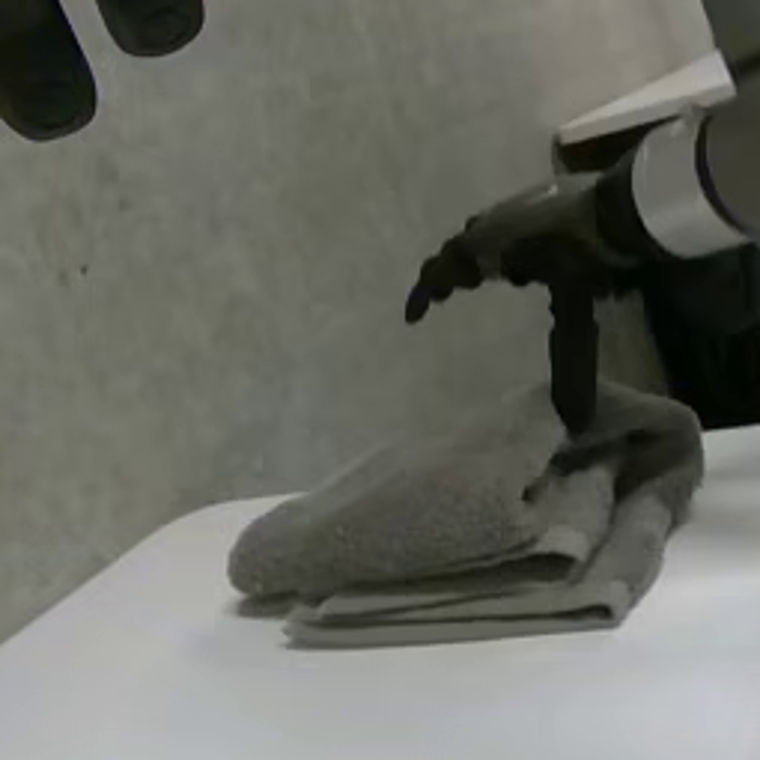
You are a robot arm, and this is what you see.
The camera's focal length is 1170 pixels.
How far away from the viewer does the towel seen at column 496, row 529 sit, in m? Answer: The depth is 0.564m.
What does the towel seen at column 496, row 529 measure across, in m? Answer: 0.111m
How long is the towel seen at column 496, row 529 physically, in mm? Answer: I'd put the towel seen at column 496, row 529 at 259mm.
